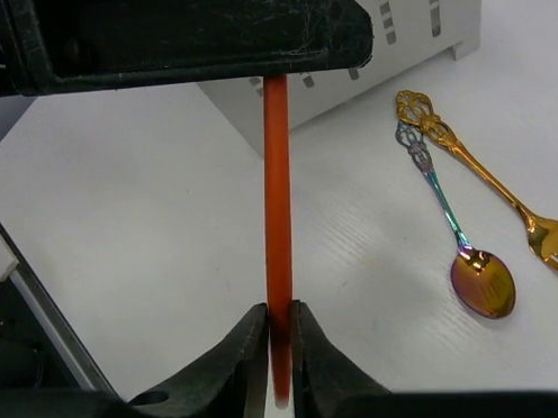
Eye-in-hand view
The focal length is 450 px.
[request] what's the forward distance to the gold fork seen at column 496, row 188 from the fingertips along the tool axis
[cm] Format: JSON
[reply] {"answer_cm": 14.3}
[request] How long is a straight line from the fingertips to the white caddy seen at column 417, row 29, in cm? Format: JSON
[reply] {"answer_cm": 24.1}
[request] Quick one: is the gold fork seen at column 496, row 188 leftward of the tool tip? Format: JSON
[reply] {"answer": false}
